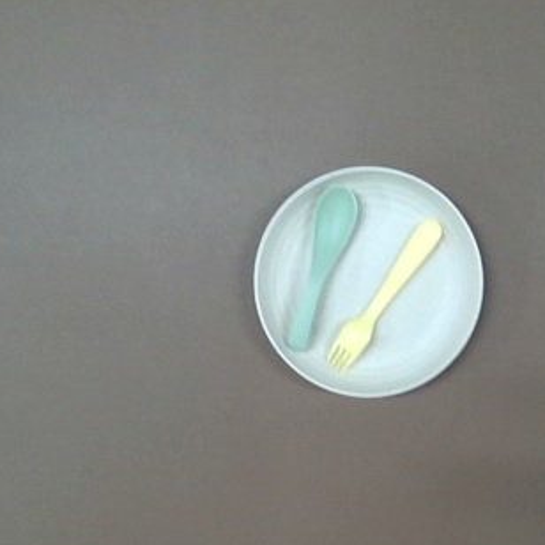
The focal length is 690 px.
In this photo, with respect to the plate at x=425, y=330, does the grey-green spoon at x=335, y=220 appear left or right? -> left
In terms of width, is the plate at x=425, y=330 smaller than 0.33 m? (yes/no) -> Yes
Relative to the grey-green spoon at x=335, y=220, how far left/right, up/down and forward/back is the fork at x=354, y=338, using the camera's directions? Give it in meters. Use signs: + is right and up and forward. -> [+0.016, -0.102, +0.024]
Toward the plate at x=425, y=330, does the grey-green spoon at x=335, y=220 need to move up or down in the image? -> down
